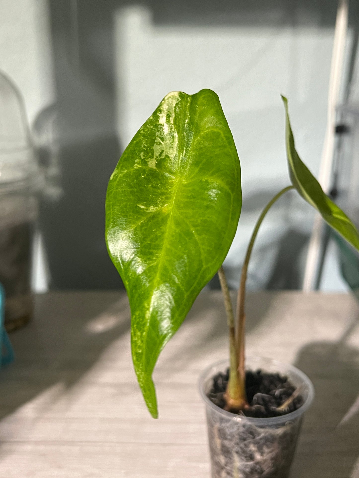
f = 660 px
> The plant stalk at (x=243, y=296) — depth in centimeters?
37.4 cm.
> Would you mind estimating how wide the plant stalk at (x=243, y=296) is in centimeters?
0.4 cm.
